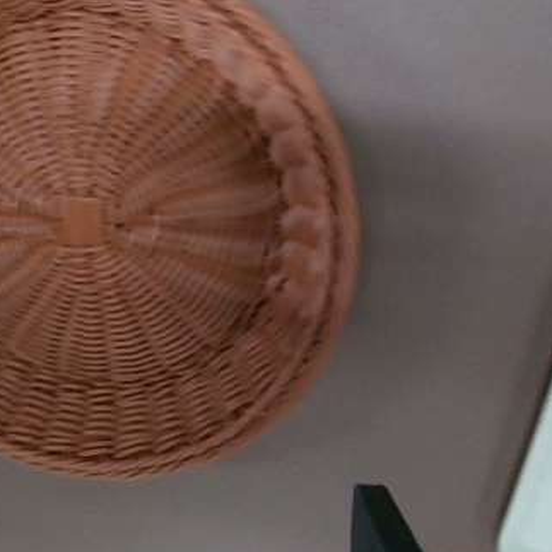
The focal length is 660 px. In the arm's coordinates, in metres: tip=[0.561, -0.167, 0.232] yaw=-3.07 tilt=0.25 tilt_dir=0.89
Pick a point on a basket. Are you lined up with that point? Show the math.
Basket: at (82, 214)
Where the gripper would land: (253, 241)
Offset right in the image ≈ -0.095 m
Offset up in the image ≈ 0.014 m
Image right, in the arm's axes = (cos(yaw), sin(yaw)) = (cos(-3.07), sin(-3.07)) = (-0.997, -0.072)
Image up, in the arm's axes = (-sin(yaw), cos(yaw)) = (0.072, -0.997)
Move = offset right * image right + offset up * image up = -0.095 * (-0.997, -0.072) + 0.014 * (0.072, -0.997) = (0.096, -0.007) m
Goal = tip + move = (0.561, -0.167) + (0.096, -0.007) = (0.657, -0.174) m
Length of the move = sqrt(0.096^2 + (-0.007)^2) = 0.096 m
Lined up (within 0.02 m)? 0.096 >= 0.02, so no
